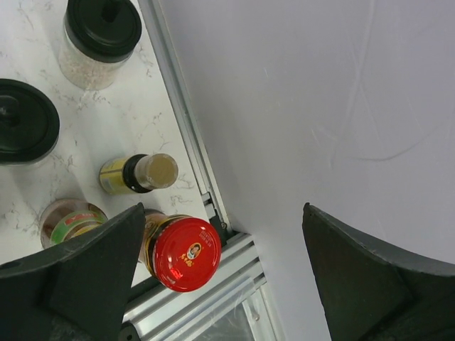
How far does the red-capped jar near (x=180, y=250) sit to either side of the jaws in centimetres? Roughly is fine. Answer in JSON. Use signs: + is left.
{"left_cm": 4}
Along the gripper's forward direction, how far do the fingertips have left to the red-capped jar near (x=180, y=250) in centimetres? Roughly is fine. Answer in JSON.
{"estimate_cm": 2}
